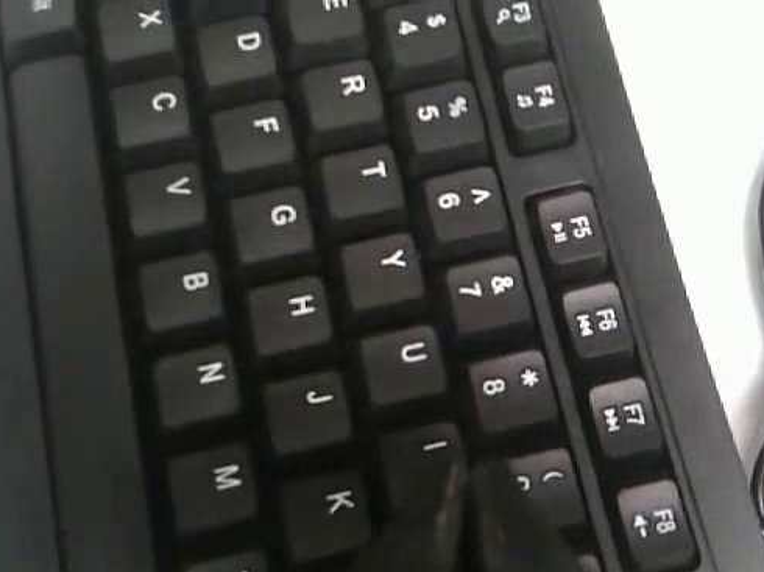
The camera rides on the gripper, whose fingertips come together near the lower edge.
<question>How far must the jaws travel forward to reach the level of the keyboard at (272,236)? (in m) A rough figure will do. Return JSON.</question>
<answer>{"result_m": 0.05}</answer>
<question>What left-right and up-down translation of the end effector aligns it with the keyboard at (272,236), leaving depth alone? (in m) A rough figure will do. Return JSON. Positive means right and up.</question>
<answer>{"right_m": -0.04, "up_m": 0.04}</answer>
